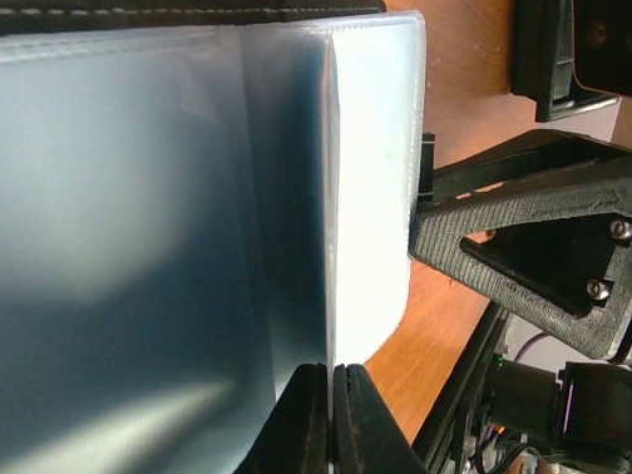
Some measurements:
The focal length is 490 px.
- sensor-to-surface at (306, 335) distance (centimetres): 12
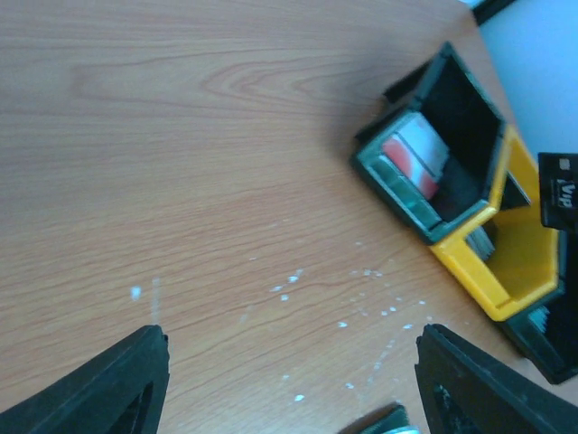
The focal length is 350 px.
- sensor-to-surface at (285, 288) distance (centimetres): 27
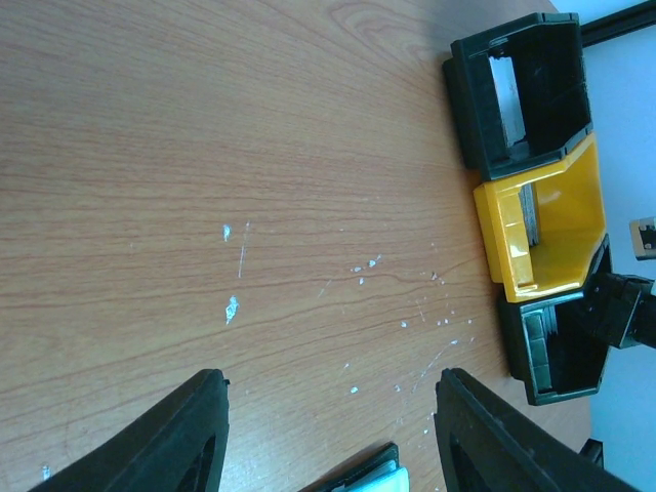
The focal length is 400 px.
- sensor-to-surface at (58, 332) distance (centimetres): 15
